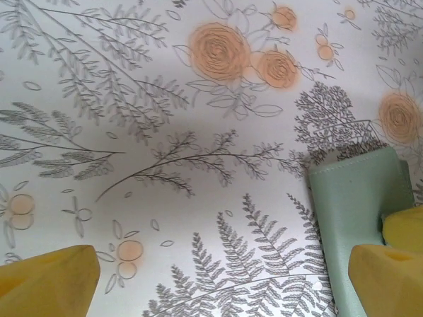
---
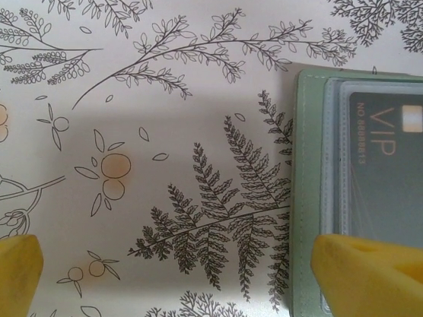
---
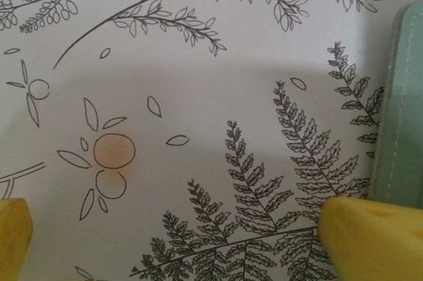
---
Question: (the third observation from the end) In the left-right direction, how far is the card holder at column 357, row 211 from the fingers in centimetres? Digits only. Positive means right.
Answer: +8.0

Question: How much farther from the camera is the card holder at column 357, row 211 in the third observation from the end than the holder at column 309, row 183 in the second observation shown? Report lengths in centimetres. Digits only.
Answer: 5.6

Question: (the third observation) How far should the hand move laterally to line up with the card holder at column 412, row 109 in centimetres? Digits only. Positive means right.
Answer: +5.8

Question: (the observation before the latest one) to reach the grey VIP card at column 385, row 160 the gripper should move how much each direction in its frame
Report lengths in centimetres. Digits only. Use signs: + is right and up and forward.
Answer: [+8.0, +1.2, +3.4]

